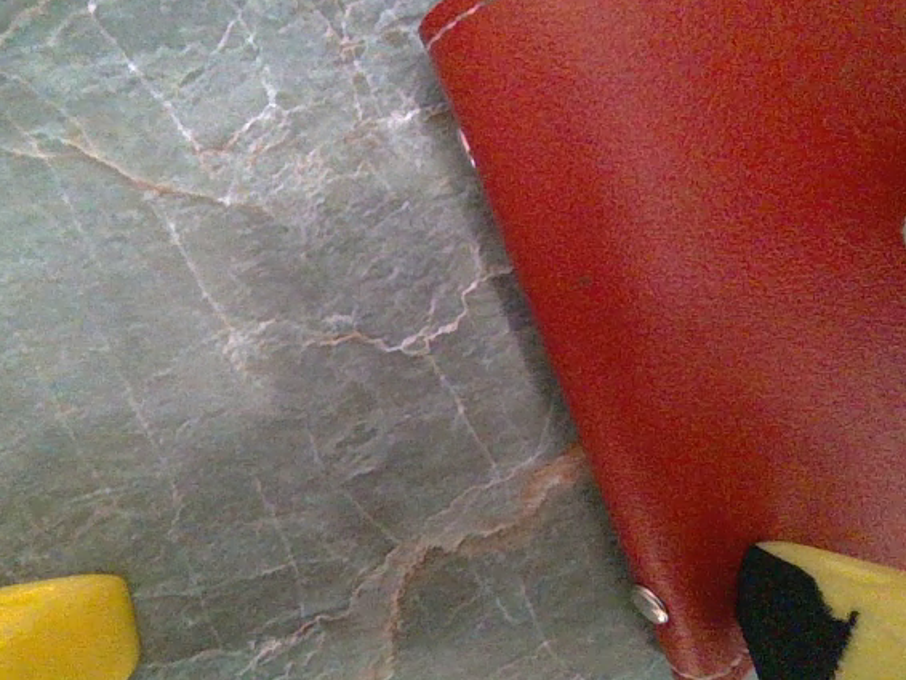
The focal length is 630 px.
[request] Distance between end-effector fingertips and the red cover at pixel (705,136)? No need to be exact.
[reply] approx. 3 in
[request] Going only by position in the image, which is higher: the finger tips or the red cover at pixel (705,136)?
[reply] the red cover at pixel (705,136)
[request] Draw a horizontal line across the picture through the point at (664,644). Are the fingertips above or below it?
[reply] above
